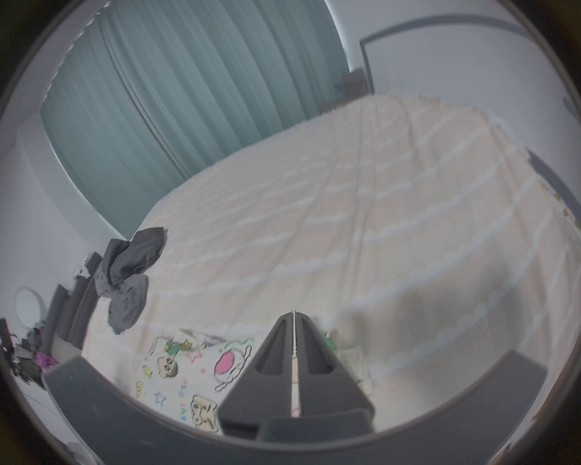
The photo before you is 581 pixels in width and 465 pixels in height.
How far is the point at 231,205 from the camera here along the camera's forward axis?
0.447 meters

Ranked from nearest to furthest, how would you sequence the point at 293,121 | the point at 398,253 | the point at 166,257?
1. the point at 398,253
2. the point at 166,257
3. the point at 293,121

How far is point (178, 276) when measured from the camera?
320 mm

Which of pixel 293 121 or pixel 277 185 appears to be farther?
pixel 293 121

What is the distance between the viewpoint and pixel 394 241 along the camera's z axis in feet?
0.632

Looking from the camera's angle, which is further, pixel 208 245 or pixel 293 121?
pixel 293 121

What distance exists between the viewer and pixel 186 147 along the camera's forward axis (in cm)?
116.9

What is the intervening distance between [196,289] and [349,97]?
1.636 metres

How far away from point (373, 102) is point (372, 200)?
1.653 feet

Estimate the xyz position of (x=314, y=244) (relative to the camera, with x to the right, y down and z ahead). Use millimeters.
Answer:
(38, 18, 241)

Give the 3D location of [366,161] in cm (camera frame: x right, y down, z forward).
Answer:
(16.1, -15.0, 29.3)

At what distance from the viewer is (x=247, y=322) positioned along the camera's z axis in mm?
194

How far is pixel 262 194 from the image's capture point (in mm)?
419

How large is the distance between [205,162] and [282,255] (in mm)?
1506

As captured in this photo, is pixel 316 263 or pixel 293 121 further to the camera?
pixel 293 121

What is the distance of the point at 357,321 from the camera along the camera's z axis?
0.149m

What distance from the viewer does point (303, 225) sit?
276 millimetres

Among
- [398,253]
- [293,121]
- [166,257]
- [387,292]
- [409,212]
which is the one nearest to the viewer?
[387,292]

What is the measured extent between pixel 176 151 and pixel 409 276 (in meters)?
1.766

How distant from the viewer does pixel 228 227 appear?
1.222 feet

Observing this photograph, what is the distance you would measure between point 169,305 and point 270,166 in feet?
1.700

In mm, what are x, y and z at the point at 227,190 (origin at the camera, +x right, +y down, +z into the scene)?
(-237, -159, 555)

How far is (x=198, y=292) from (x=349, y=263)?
27.2 centimetres
